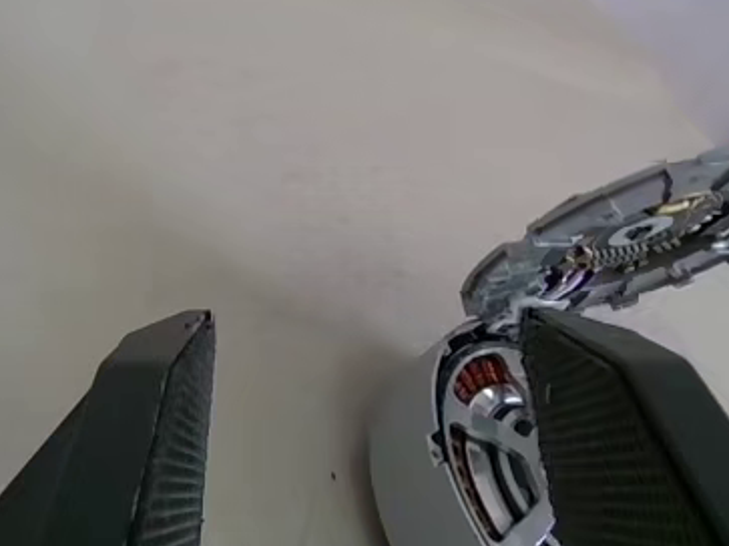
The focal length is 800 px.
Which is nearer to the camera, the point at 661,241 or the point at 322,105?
the point at 661,241

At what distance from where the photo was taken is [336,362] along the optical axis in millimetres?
216

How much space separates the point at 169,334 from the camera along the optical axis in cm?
9.6

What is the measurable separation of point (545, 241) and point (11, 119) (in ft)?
0.429

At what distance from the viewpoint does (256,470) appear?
0.176 metres

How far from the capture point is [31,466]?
6.8 centimetres

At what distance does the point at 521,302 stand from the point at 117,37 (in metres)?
0.143

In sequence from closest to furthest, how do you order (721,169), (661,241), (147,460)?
(147,460)
(721,169)
(661,241)

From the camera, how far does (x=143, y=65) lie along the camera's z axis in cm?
23.6

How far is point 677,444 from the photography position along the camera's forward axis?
2.83 inches

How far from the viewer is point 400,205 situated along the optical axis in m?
0.286

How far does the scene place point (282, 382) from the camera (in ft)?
0.649

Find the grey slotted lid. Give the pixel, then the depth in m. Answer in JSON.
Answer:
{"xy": [667, 217], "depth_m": 0.190}

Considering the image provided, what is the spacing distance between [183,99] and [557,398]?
177mm

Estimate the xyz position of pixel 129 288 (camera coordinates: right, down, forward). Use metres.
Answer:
(-0.055, 0.003, 0.182)

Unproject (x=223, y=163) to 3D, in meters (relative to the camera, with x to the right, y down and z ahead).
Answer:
(-0.042, -0.033, 0.235)

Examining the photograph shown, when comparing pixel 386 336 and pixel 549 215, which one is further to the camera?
pixel 386 336

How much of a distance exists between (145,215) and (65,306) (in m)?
0.041
